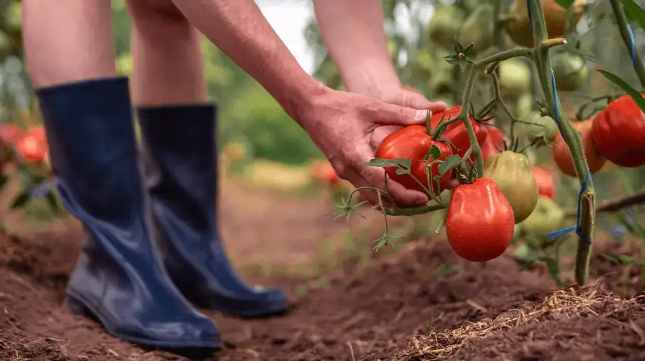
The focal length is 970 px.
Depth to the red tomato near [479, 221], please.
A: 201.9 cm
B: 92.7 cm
B: 92.7 cm
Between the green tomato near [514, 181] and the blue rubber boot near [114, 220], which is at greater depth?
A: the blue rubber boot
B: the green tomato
A: the blue rubber boot
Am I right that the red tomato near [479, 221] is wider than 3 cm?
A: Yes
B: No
A: Yes
